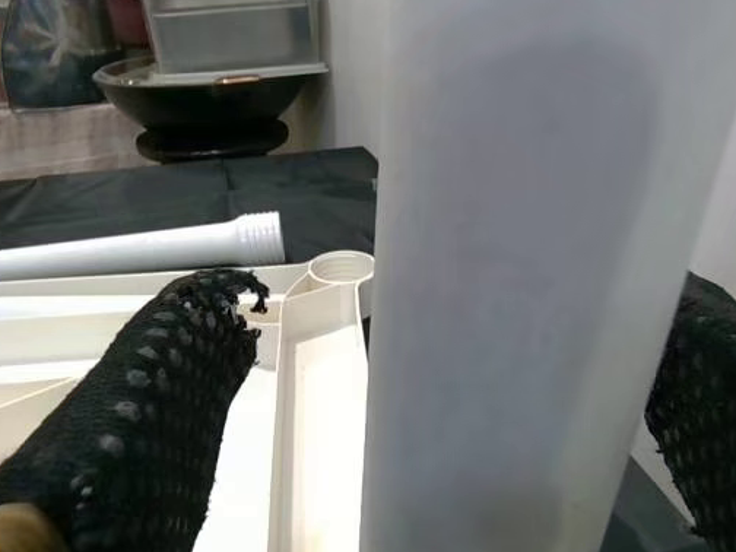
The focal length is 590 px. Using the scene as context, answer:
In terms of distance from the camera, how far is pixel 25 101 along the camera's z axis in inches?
38.16

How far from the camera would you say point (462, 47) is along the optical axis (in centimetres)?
5.9

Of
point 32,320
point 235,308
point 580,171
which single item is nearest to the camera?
point 580,171

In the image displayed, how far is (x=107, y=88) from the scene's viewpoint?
83.6 centimetres

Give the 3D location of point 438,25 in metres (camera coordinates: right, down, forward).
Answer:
(0.007, -0.026, 0.060)

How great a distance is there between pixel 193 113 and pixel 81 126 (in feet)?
0.92

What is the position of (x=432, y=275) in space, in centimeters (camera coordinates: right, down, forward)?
(0.8, 0.0, 6.9)

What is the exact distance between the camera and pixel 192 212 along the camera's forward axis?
58.7 centimetres

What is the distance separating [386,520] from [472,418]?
0.03 m

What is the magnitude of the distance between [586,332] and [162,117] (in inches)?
34.16

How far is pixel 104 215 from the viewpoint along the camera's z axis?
0.59m

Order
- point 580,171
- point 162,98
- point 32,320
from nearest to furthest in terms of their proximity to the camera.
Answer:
point 580,171 → point 32,320 → point 162,98

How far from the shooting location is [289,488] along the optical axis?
26.7 cm

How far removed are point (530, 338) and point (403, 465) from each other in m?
0.03

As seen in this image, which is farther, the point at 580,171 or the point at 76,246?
the point at 76,246

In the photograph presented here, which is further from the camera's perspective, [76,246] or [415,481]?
[76,246]

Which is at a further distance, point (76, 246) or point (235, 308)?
point (76, 246)

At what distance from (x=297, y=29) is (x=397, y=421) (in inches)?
33.27

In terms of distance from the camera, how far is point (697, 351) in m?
0.07

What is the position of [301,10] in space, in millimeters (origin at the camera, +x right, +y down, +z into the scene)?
(-94, -377, 821)

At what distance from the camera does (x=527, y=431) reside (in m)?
0.07

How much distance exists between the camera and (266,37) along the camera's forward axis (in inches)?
32.40

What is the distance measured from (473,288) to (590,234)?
0.01 meters
